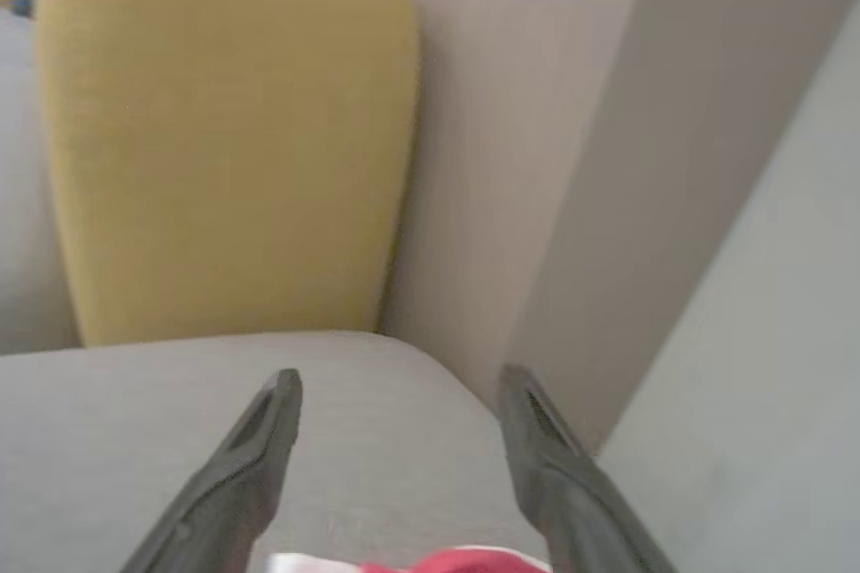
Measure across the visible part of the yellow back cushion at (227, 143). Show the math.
True span ≈ 29.8 cm
Endpoints: (46, 143), (413, 143)
Span in pixels = 413 - 46 = 367 px
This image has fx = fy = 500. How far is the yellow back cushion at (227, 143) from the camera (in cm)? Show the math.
Distance from the camera = focal length × true span / span in pixels = 500 × 29.8 / 367 = 40.6 cm
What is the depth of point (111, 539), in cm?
22.6
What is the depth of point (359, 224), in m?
0.484
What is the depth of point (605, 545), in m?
0.067
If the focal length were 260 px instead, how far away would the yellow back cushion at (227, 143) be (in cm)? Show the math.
Distance from the camera = focal length × true span / span in pixels = 260 × 29.8 / 367 = 21.1 cm
